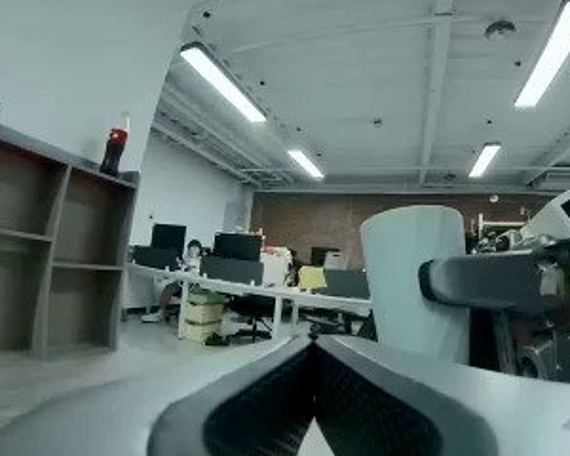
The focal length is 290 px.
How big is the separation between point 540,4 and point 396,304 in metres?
2.57

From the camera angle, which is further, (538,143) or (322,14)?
(538,143)

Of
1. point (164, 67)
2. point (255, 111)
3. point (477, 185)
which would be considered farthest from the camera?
point (477, 185)

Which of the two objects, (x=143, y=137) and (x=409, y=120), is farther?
(x=409, y=120)

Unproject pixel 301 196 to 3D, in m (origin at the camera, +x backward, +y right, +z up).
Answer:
(-5.079, 0.284, 0.559)

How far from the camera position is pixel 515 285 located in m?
0.15

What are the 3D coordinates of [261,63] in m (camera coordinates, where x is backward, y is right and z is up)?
(-2.570, -0.260, 1.619)

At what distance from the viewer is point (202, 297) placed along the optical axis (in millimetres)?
3201

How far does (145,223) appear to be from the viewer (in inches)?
152.95

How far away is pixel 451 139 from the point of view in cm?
348.4

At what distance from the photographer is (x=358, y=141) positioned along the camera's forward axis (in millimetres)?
3985

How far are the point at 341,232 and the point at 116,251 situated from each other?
4.16 meters

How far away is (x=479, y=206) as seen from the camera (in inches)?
166.64

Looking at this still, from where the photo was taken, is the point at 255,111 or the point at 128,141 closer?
the point at 128,141

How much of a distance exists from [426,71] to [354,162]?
2272mm

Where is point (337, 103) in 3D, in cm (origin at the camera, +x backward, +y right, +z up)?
(-311.8, 60.0, 145.8)

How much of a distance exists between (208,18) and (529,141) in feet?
13.92

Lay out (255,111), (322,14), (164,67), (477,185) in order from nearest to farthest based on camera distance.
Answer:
1. (164,67)
2. (322,14)
3. (255,111)
4. (477,185)

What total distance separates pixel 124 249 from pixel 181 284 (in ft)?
9.74

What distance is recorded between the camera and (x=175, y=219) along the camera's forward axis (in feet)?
14.27

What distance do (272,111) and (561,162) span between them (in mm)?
4648

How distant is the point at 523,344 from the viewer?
16.4cm

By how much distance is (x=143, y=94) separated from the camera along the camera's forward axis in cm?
104.2
